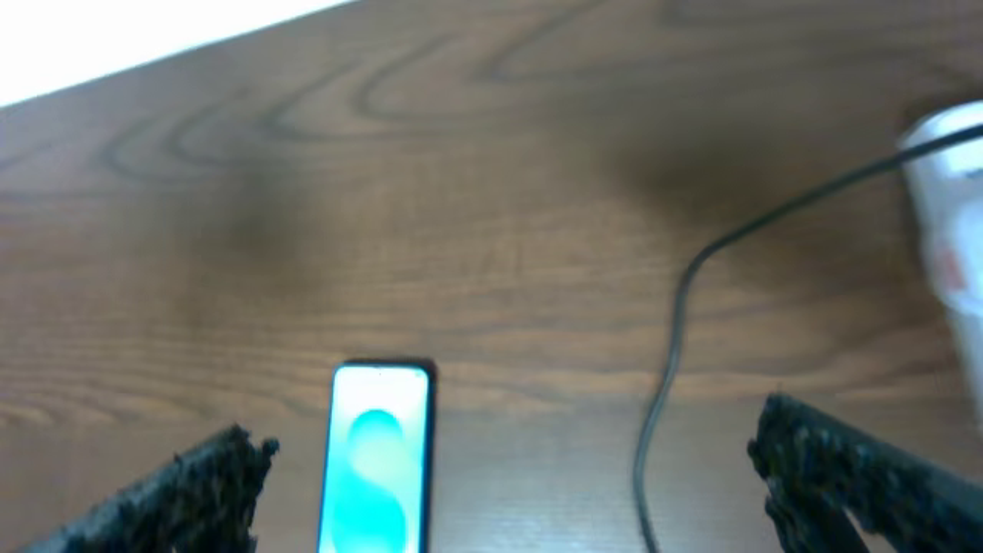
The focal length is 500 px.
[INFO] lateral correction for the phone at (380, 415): left
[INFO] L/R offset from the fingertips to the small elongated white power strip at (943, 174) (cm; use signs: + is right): 22.7
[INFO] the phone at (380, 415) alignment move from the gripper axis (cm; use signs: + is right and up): [-7.1, -14.9]
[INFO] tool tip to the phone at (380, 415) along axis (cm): 18.6
